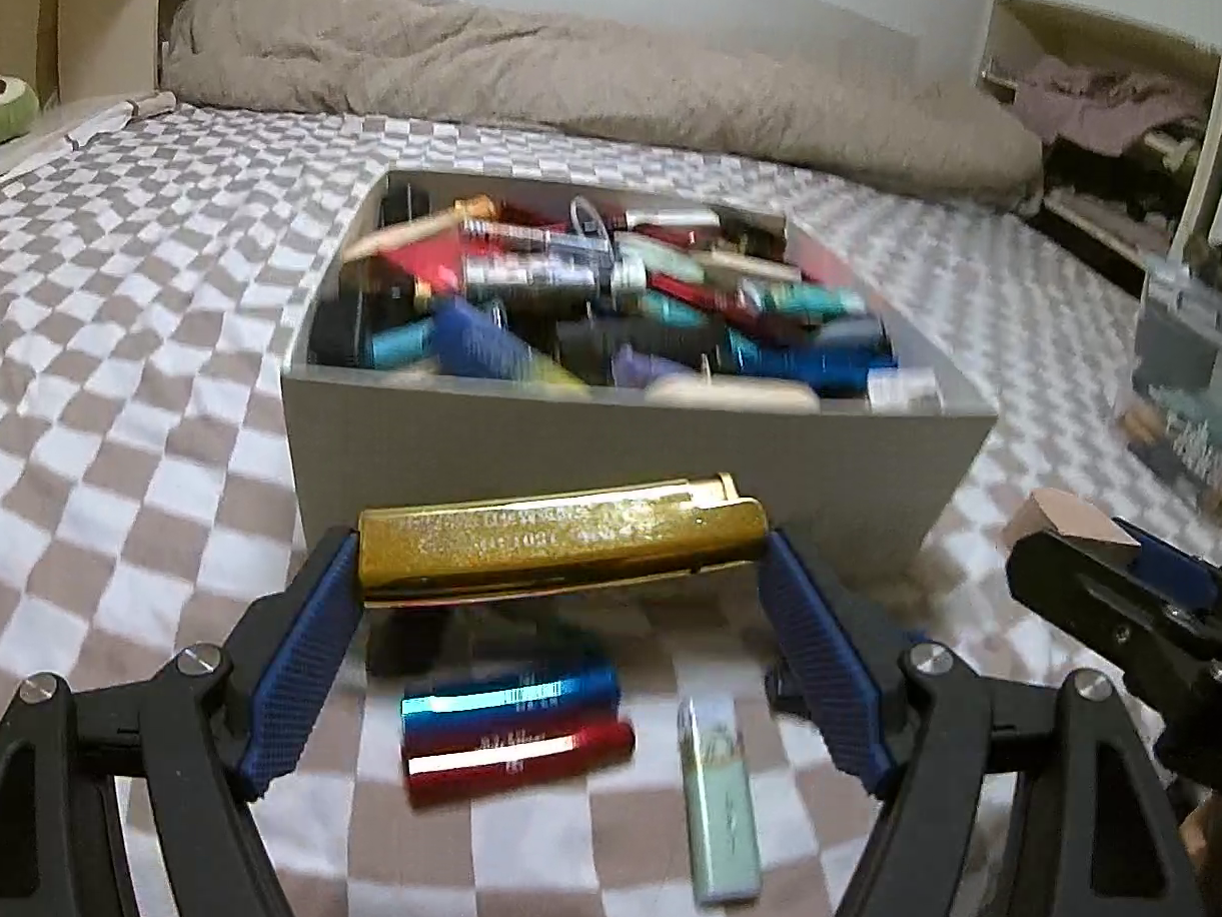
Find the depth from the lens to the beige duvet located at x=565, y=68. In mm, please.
1024
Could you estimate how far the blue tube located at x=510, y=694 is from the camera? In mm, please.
198
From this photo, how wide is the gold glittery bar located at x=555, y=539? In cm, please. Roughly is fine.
2
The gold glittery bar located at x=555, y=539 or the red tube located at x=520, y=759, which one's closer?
gold glittery bar
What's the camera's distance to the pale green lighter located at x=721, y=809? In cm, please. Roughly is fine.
16
